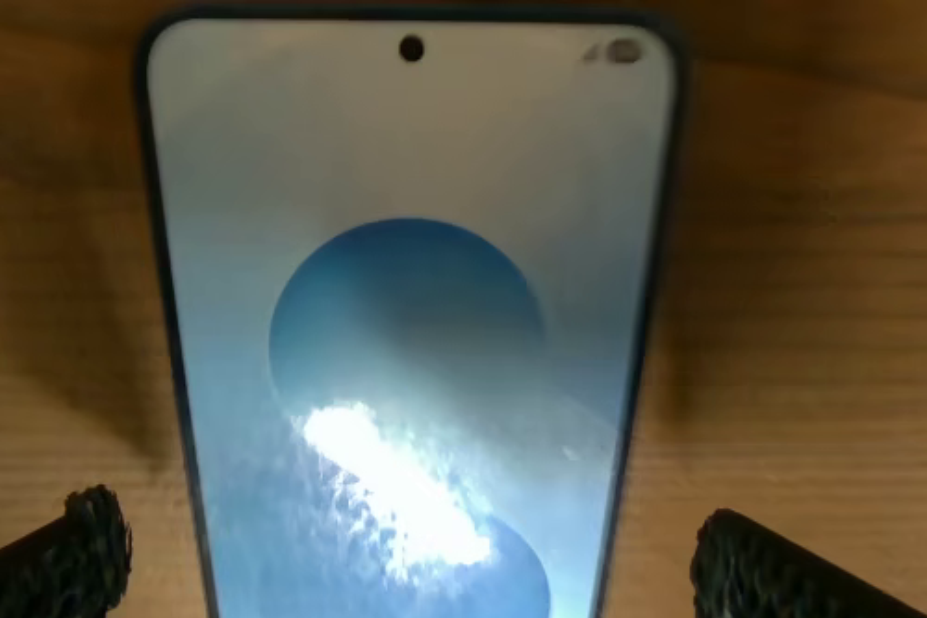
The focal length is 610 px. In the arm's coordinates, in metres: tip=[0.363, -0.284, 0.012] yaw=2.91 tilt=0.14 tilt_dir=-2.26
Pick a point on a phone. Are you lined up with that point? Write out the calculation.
Phone: pixel (410, 156)
Going straight down, the gripper lands at: (402, 489)
Gap right in the image ≈ 0.002 m
Gap up in the image ≈ 0.059 m
Image right, in the arm's axes = (cos(yaw), sin(yaw)) = (cos(2.91), sin(2.91)) = (-0.973, 0.230)
Image up, in the arm's axes = (-sin(yaw), cos(yaw)) = (-0.230, -0.973)
Move = gap right × image right + gap up × image up = 0.002 × (-0.973, 0.230) + 0.059 × (-0.230, -0.973) = (-0.016, -0.057) m
Goal = tip + move = (0.363, -0.284) + (-0.016, -0.057) = (0.347, -0.341) m
Distance to move = √((-0.016)² + (-0.057)²) = 0.059 m
Lined up (within 0.02 m)? 0.059 ≥ 0.02, so no
